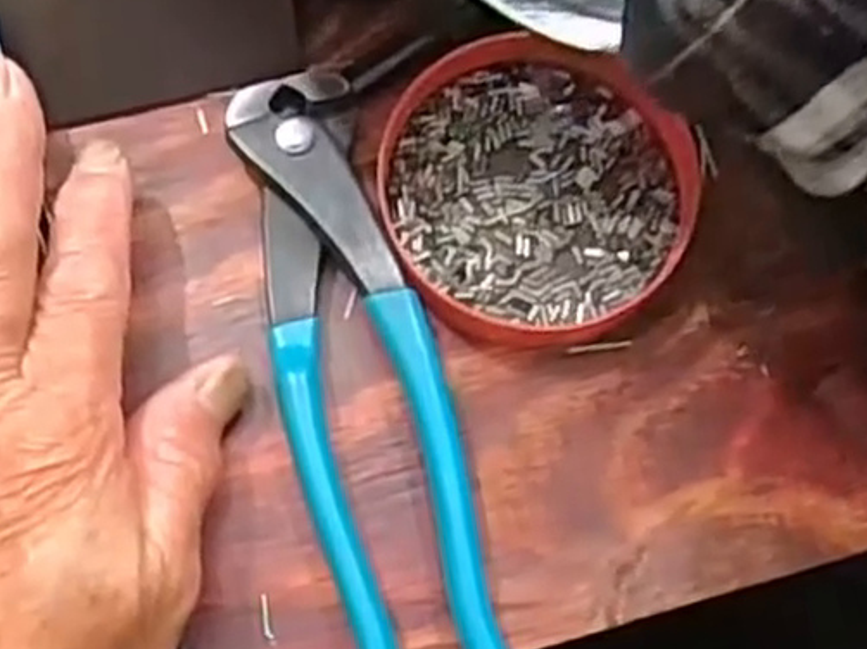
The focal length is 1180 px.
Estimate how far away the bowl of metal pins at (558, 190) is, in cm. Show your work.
Endpoints: (373, 183), (703, 183)
Actual size ≈ 8.5 cm
Size in the image = 703 - 373 = 330 px
Depth = focal length · actual size / size in the image = 1180 · 8.5 / 330 = 30.4 cm
